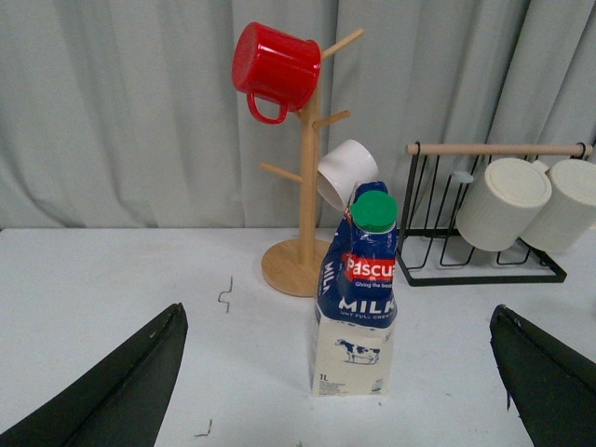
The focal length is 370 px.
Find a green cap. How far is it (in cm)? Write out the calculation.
Pixel: (373, 211)
Endpoints: (351, 211), (397, 211)
Span in the image = 397 - 351 = 46 px
Actual span: about 3.2 cm
Depth = focal length * actual span / span in the image = 370 * 3.2 / 46 = 25.7 cm
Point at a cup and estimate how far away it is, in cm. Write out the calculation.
Pixel: (276, 65)
Endpoints: (259, 119), (286, 33)
Span in the image = sqrt((286 - 259)^2 + (119 - 33)^2) = 90 px
Actual span: about 8.5 cm
Depth = focal length * actual span / span in the image = 370 * 8.5 / 90 = 34.9 cm
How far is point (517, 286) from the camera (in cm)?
51.4
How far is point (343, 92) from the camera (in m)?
0.48
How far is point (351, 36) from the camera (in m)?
0.40
